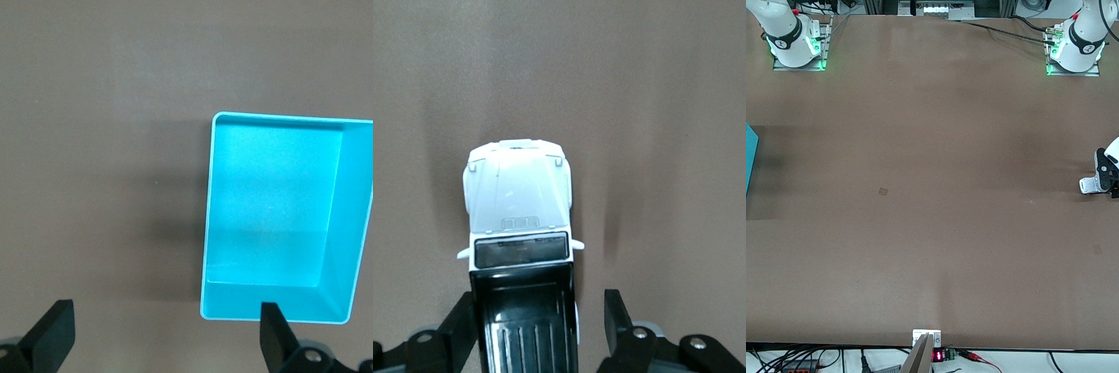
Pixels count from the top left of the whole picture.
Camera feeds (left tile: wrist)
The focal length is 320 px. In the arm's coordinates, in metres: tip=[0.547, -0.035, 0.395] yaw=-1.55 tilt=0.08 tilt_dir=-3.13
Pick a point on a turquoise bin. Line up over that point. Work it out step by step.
Turquoise bin: at (355, 218)
Going straight down, the gripper lands at: (183, 184)
Error right in the image ≈ 0.268 m
Error up in the image ≈ -0.045 m
Image right, in the arm's axes = (cos(yaw), sin(yaw)) = (cos(-1.55), sin(-1.55)) = (0.021, -1.000)
Image up, in the arm's axes = (-sin(yaw), cos(yaw)) = (1.000, 0.021)
Move = error right × image right + error up × image up = 0.268 × (0.021, -1.000) + (-0.045) × (1.000, 0.021) = (-0.039, -0.269) m
Goal = tip + move = (0.547, -0.035) + (-0.039, -0.269) = (0.508, -0.304) m
Distance to move = √((-0.039)² + (-0.269)²) = 0.272 m
Already lined up (within 0.02 m)? 0.272 ≥ 0.02, so no
